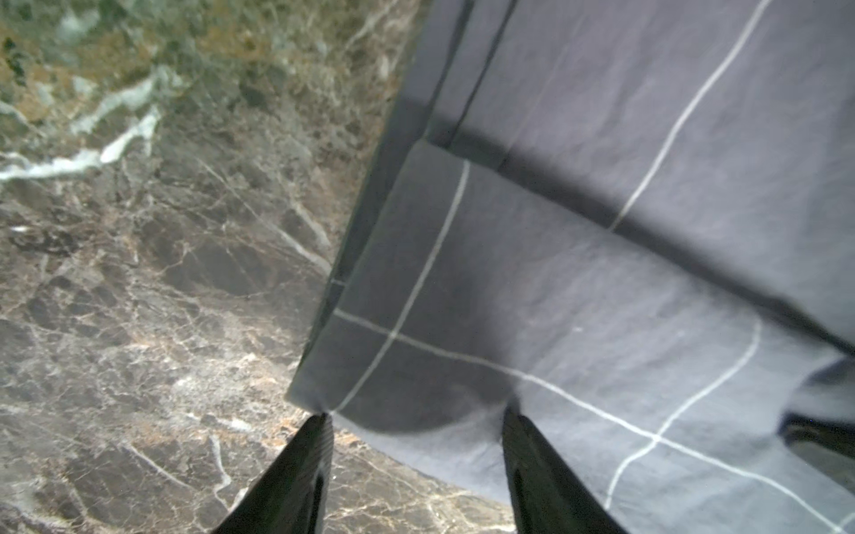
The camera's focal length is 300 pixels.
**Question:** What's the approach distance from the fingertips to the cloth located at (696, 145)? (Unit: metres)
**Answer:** 0.016 m

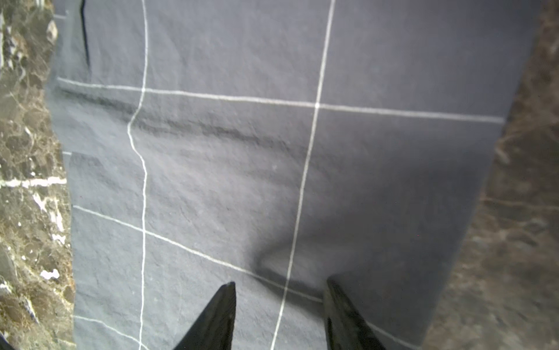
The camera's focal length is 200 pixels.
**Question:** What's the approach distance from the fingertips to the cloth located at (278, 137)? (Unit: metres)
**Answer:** 0.030 m

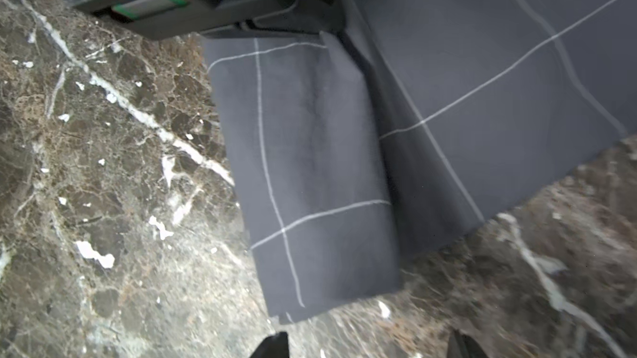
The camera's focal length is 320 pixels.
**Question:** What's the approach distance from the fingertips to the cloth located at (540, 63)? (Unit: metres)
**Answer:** 0.125 m

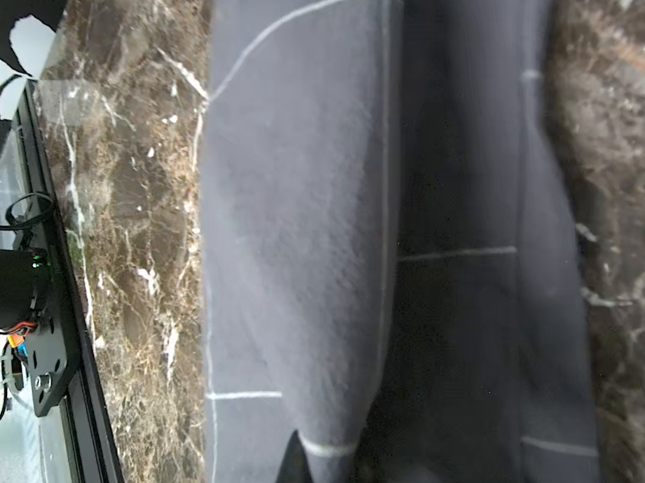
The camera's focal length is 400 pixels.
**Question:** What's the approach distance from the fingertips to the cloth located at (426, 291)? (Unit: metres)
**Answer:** 0.033 m

